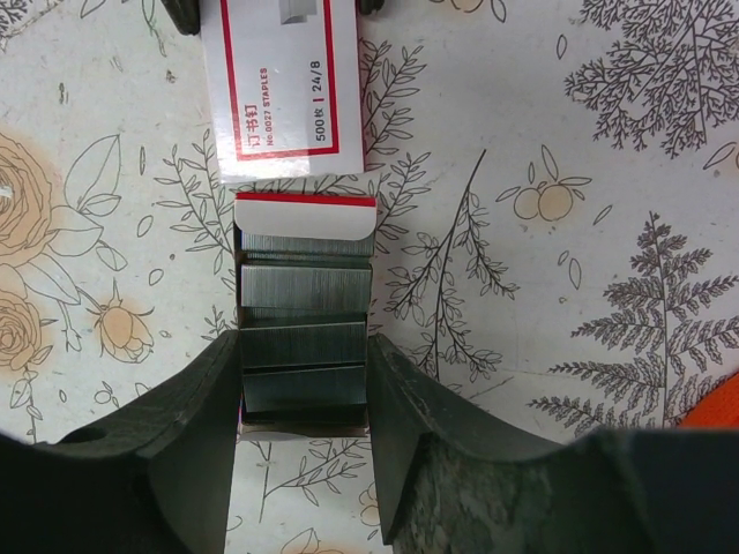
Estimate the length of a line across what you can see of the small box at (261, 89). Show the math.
True span ≈ 3.8 cm
Edges: (209, 92), (359, 84)
Apparent span = √((359 - 209)² + (92 - 84)²) = 150 px
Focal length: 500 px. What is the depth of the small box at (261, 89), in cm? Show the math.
Depth = focal length × true span / apparent span = 500 × 3.8 / 150 = 12.7 cm
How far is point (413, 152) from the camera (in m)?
0.139
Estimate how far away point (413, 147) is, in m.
0.138
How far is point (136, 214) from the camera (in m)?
0.147
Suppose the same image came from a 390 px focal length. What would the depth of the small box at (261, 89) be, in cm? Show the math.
Depth = focal length × true span / apparent span = 390 × 3.8 / 150 = 9.9 cm
